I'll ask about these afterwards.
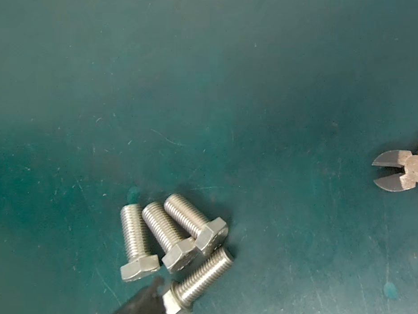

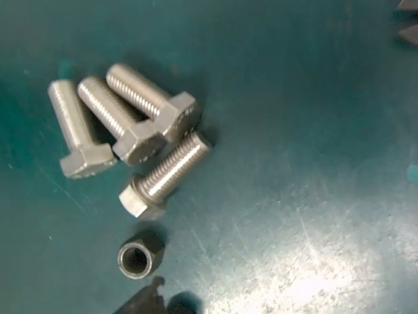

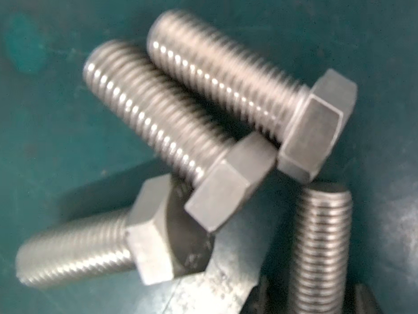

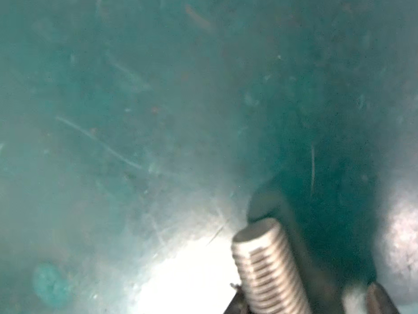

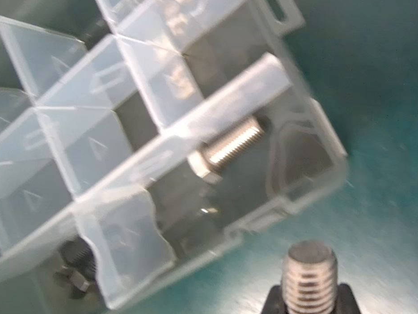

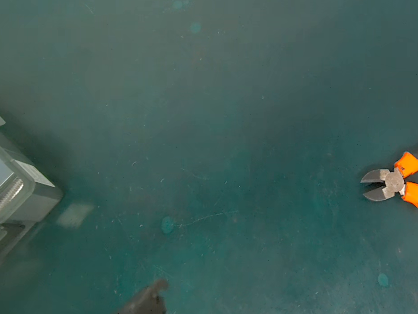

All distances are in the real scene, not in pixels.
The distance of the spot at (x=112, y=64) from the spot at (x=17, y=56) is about 12.5 cm.
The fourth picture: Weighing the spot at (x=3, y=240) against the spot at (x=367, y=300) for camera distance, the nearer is the spot at (x=367, y=300).
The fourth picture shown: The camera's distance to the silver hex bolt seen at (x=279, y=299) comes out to 8.2 cm.
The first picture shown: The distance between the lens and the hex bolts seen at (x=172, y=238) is 25.0 cm.
